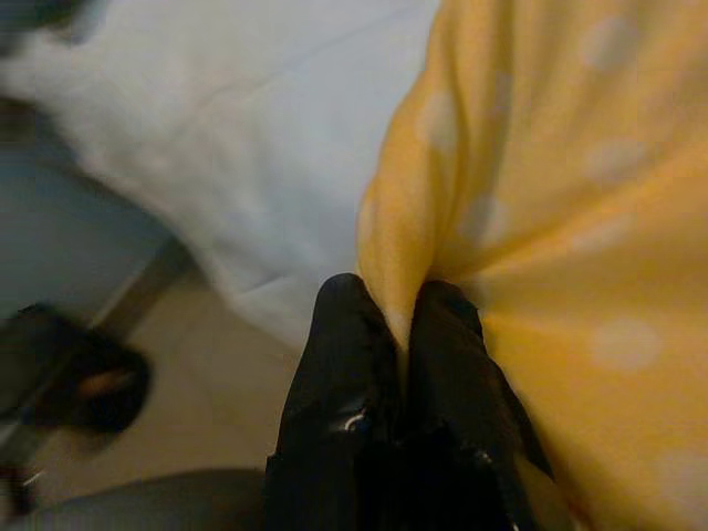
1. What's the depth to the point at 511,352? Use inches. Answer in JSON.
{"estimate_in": 3.4}
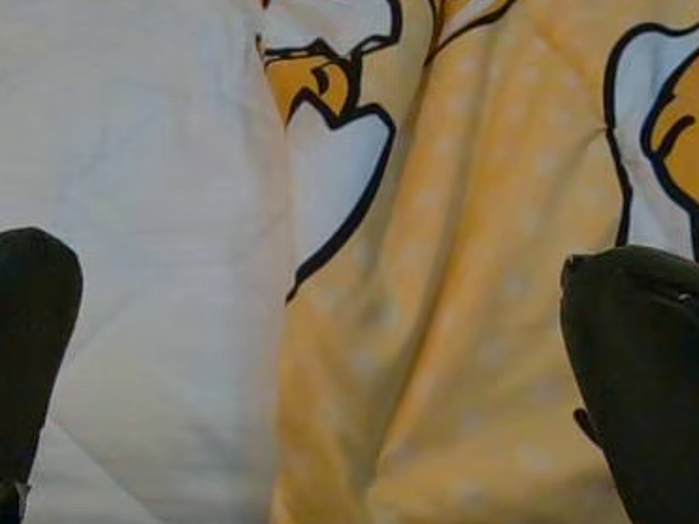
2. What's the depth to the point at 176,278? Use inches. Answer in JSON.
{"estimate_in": 14.4}
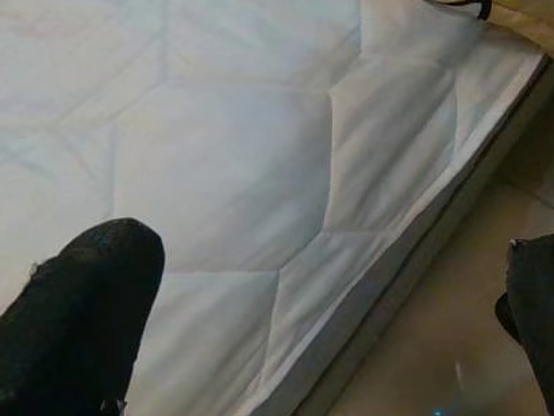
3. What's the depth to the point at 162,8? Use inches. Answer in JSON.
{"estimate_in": 13.1}
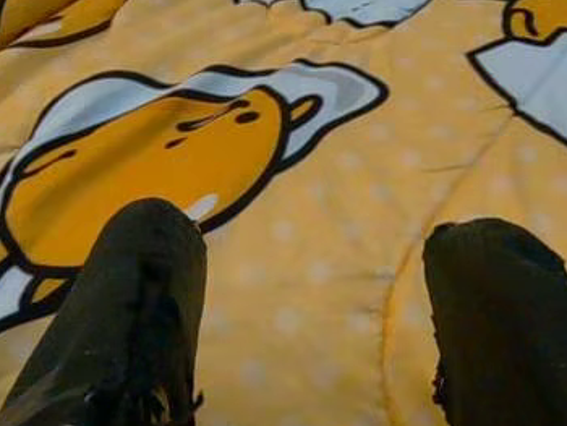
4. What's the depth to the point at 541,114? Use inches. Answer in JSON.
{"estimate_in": 13.0}
